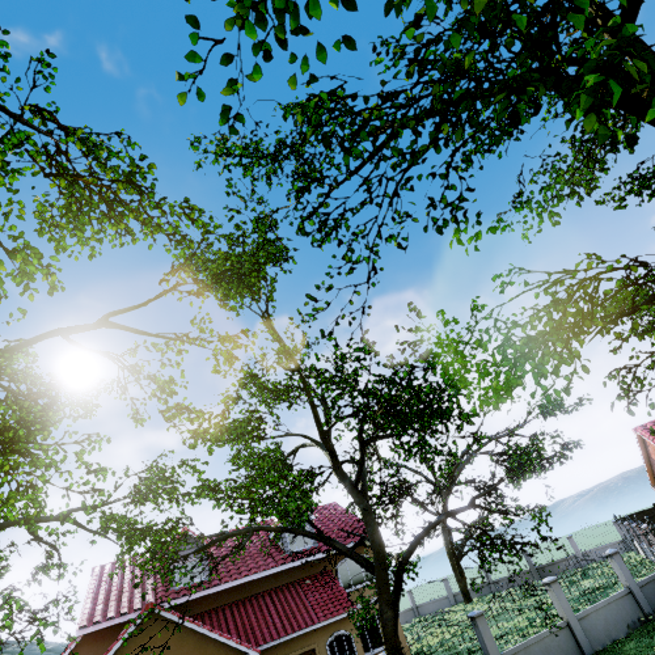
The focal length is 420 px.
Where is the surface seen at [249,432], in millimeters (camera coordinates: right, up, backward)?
(-2924, -3988, -15652)

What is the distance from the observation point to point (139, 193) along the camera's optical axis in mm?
8996

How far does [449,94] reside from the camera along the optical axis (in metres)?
5.26

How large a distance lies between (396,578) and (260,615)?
1166cm

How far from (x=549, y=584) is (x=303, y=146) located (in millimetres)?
17614

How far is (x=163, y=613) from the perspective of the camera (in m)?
15.0

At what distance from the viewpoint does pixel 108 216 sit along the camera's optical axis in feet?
30.1

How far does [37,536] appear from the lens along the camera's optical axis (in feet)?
34.9

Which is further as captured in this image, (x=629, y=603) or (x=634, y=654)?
(x=629, y=603)

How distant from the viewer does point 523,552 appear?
35.0 metres

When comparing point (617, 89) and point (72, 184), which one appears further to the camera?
point (72, 184)

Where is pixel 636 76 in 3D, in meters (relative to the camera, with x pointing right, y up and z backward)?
(1.75, 1.42, -2.40)

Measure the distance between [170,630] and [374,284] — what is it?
15.2 meters

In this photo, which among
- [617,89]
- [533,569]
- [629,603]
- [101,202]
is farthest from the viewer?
[533,569]

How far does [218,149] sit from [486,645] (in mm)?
17041

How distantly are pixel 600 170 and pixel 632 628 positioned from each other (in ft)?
57.2

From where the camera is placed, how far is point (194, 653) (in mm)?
14798

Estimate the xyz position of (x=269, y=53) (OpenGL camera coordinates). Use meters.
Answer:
(-0.43, 2.03, -3.17)

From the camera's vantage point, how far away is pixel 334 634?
64.2ft

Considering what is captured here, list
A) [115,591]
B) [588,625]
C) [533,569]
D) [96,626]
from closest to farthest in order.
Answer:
[588,625]
[96,626]
[115,591]
[533,569]

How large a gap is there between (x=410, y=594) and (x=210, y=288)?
126 feet

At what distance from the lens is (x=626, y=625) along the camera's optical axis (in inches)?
614

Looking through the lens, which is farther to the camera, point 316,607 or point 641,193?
point 316,607
